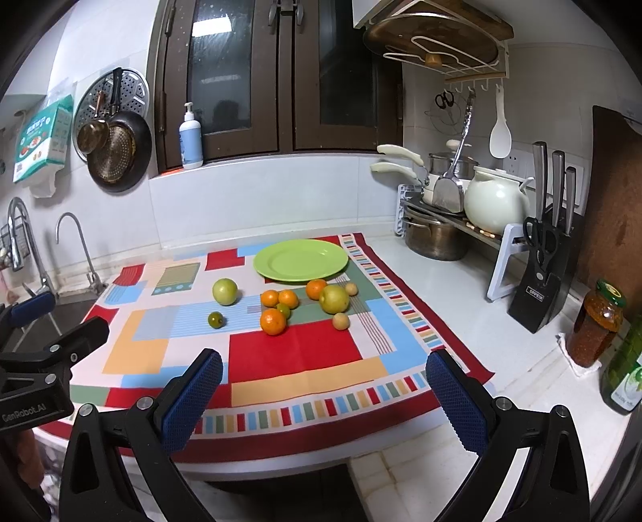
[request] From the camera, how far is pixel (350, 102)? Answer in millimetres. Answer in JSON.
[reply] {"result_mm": 616}
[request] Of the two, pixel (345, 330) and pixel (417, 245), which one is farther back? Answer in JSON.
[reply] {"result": "pixel (417, 245)"}
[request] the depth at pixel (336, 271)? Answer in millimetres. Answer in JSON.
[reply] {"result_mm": 520}
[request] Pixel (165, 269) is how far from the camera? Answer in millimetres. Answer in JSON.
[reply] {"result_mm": 578}
